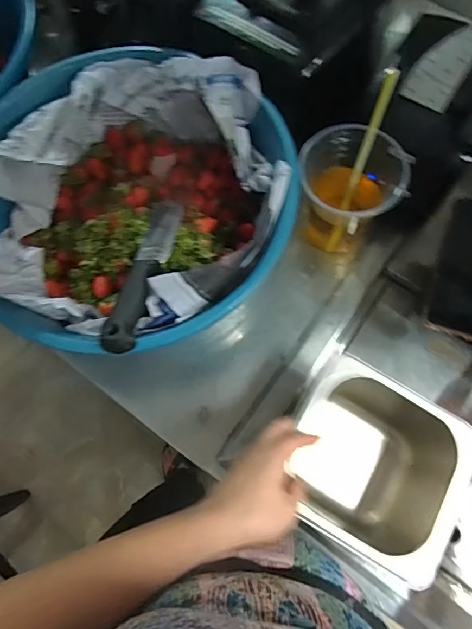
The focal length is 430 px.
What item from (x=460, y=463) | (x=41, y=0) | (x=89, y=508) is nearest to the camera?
(x=460, y=463)

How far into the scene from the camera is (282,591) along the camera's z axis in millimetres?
305

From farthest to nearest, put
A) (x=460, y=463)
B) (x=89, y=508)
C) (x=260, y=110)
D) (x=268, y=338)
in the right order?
(x=89, y=508) > (x=268, y=338) > (x=260, y=110) > (x=460, y=463)

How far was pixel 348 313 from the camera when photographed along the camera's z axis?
55.1cm

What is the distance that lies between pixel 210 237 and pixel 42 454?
3.667ft

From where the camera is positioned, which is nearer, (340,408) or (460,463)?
(460,463)

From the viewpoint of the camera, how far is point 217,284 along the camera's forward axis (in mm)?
419

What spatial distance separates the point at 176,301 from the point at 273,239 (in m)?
0.117

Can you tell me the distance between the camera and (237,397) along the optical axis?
1.732ft

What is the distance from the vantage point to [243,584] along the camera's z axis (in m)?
0.305

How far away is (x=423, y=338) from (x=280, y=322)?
18.9 cm

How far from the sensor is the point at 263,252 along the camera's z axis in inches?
17.30

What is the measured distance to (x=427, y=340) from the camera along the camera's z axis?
1.828 ft

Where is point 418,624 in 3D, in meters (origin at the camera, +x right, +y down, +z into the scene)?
(0.186, 0.316, 0.436)

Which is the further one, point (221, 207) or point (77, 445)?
point (77, 445)

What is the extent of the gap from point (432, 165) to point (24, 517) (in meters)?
1.371

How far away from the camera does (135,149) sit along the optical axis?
1.911 feet

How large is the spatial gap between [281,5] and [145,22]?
0.181m

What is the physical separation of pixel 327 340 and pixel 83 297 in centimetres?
29.9

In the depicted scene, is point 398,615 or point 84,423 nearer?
point 398,615

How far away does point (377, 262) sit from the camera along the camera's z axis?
564 millimetres

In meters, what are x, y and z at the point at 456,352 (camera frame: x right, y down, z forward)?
(0.282, 0.049, 0.548)

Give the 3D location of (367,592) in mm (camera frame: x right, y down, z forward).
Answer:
(137, 292, 449)
